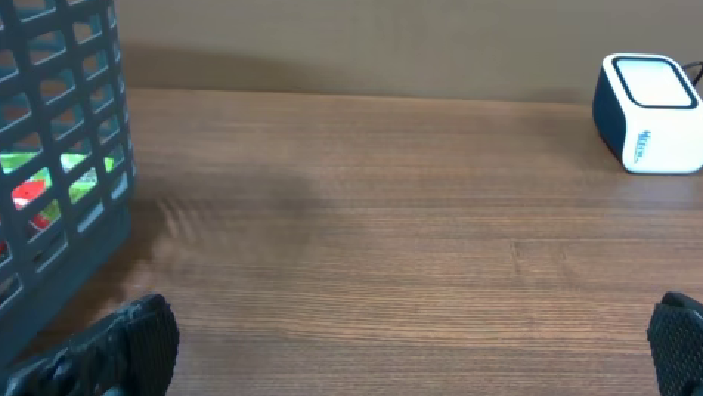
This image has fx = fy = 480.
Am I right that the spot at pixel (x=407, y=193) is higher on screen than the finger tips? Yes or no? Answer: yes
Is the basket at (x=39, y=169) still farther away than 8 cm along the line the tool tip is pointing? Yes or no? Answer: yes
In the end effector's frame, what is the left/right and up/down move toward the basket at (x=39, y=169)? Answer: left 20.9 cm / down 5.3 cm
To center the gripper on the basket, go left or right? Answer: left
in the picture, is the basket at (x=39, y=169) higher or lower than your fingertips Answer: higher
